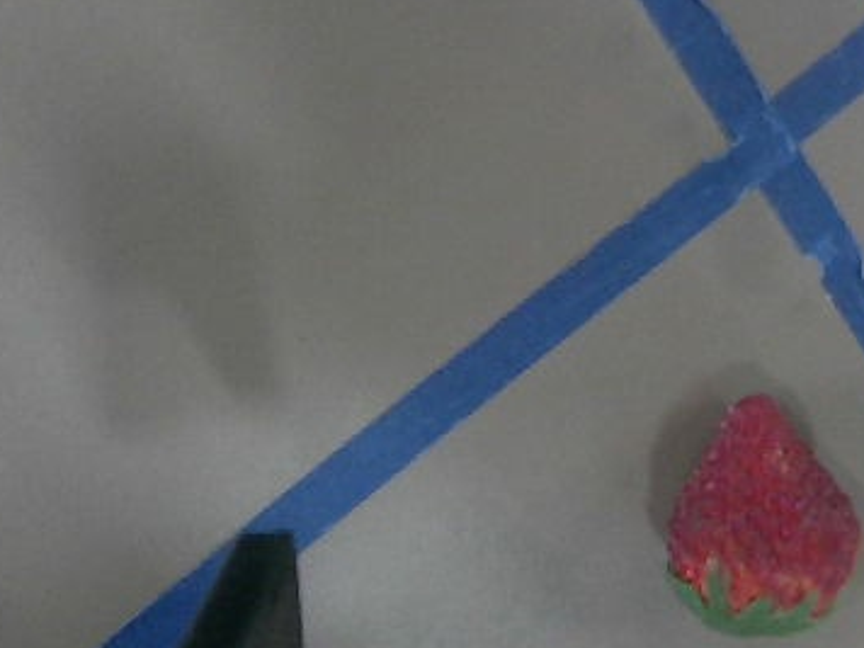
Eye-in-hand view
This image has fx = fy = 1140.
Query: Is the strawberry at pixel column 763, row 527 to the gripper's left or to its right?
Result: right
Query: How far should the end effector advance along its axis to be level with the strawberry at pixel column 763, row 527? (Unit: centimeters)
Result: 1.9 centimeters
